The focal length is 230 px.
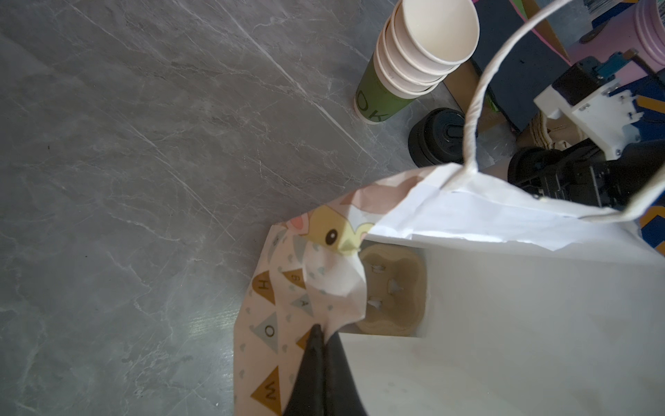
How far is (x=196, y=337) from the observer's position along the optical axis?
0.940ft

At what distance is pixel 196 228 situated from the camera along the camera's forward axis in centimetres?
30.0

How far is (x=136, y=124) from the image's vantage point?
0.974ft

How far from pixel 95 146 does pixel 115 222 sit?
0.090 metres

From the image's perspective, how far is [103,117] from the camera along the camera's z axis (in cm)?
28.9

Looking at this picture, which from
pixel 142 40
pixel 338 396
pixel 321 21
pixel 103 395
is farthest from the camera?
pixel 321 21

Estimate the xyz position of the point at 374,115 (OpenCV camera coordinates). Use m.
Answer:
(0.074, -0.121, 0.345)

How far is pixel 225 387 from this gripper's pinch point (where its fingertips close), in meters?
0.279

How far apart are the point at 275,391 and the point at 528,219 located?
0.131 meters

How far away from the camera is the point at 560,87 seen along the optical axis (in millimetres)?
238

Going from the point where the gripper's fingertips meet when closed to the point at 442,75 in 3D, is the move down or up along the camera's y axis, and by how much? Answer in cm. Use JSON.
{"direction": "up", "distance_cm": 17.5}

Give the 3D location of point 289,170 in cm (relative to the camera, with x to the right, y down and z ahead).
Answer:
(-5.0, -4.5, 33.7)

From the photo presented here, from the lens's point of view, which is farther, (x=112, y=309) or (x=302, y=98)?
(x=302, y=98)

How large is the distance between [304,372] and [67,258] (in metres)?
0.348

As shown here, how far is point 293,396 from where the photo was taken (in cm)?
6.2

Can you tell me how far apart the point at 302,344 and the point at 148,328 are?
0.284m

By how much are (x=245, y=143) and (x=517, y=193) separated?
30.9cm

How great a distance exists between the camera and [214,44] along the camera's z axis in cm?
33.2

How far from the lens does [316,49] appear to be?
369 millimetres

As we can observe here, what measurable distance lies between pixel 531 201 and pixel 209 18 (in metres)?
0.425

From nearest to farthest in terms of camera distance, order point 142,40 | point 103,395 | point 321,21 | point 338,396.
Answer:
point 338,396 < point 103,395 < point 142,40 < point 321,21

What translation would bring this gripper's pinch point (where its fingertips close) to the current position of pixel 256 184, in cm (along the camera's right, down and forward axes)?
(-9.3, -7.6, 23.0)

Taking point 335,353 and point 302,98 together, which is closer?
point 335,353

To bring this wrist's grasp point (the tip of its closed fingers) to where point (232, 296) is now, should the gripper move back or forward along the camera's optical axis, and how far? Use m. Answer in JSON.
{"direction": "forward", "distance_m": 0.207}

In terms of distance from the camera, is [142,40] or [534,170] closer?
[534,170]

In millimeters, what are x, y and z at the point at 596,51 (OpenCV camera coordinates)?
(462, -239, 394)

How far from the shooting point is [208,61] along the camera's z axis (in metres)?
0.328
